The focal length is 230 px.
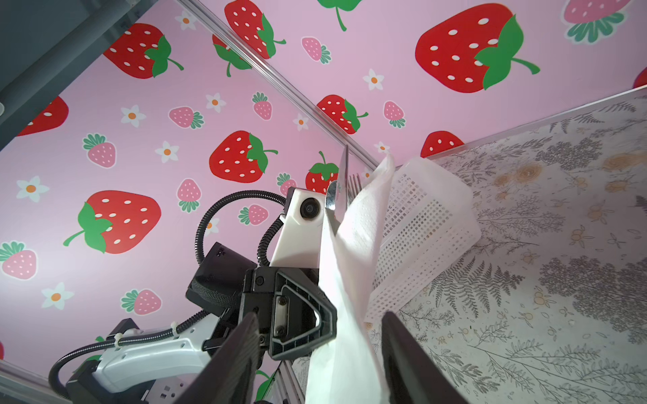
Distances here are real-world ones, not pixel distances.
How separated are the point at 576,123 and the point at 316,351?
0.555 metres

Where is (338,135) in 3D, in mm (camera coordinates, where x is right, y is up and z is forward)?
(71, 225, 891)

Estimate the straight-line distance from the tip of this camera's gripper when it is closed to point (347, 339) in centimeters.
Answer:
4.6

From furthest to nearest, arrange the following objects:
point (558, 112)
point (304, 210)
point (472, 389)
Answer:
point (558, 112) > point (472, 389) > point (304, 210)

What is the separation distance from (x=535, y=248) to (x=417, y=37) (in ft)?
1.443

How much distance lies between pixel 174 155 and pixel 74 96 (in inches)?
10.97

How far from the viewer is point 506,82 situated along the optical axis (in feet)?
1.510

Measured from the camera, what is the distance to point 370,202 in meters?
0.147

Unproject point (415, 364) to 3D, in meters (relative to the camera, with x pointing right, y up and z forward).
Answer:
(0.028, -0.046, 0.066)

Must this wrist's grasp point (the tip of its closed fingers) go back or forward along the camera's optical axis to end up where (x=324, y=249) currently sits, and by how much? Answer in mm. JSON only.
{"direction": "forward", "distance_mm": 72}

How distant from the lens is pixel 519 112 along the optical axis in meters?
0.489

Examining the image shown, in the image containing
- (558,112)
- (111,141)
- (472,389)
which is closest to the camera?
(472,389)

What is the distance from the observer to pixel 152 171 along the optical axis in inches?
26.65

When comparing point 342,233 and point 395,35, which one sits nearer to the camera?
point 342,233

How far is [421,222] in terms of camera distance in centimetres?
57.8

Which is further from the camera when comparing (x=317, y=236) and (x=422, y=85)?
(x=422, y=85)

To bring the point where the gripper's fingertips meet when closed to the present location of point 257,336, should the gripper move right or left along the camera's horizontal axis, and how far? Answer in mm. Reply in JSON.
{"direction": "left", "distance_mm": 25}

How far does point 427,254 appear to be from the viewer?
0.400m

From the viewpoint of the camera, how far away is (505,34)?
405 millimetres

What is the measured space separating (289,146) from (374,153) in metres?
0.336

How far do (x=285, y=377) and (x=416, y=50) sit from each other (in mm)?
907

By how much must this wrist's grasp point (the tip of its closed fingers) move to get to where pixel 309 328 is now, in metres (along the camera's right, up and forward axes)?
(-0.008, -0.052, 0.094)

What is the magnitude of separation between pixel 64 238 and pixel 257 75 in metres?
0.716

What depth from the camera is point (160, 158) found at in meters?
0.687

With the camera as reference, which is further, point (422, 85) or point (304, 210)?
point (422, 85)

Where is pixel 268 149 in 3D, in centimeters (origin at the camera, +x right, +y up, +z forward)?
(-18.4, 15.9, 80.7)

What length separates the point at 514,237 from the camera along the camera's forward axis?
0.375 m
